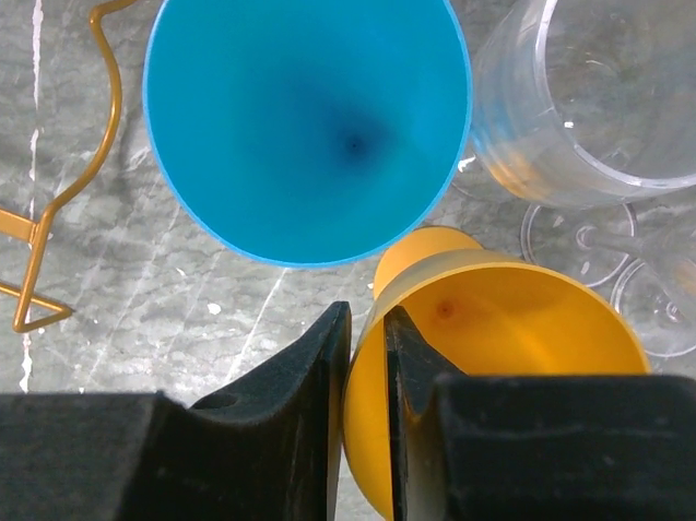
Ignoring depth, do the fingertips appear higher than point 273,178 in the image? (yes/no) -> no
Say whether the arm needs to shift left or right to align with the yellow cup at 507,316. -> right
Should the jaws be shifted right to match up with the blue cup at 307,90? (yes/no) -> no
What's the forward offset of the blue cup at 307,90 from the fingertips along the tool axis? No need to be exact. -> 0.09 metres
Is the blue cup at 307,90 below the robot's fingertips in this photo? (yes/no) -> no
